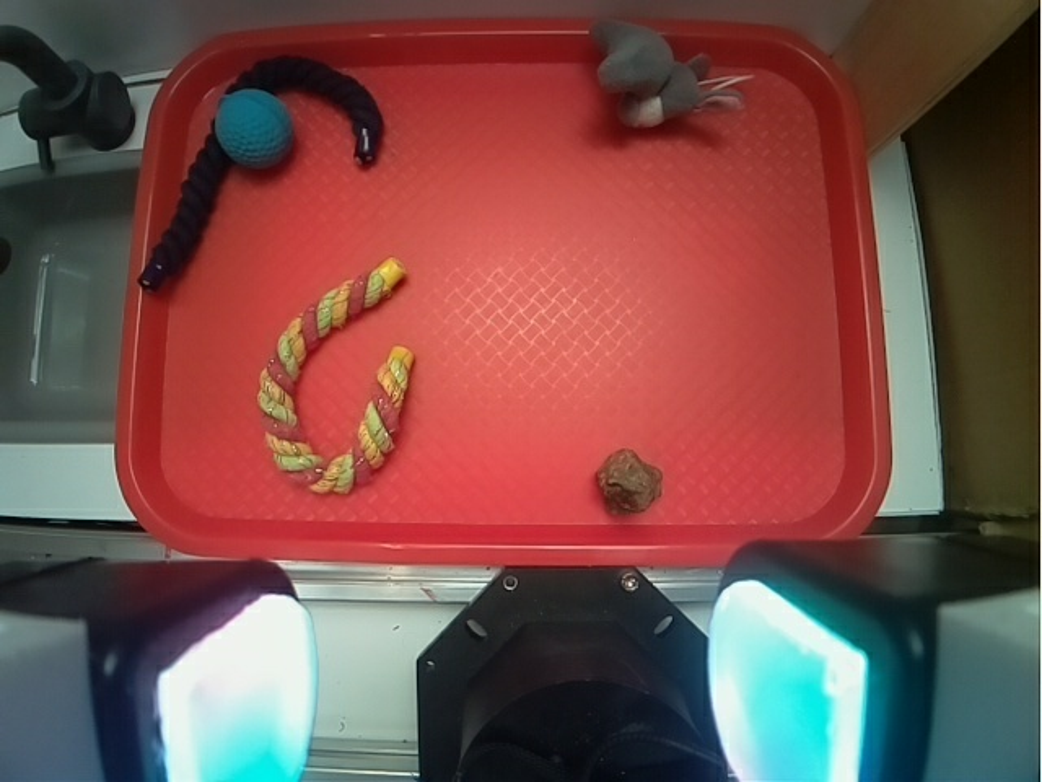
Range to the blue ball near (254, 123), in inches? 11.1 in or so.
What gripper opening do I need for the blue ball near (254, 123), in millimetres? About 42 mm, judging by the image.
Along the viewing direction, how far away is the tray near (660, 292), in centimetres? 29.8 cm or so.
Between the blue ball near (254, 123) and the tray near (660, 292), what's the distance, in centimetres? approx 24.1 cm
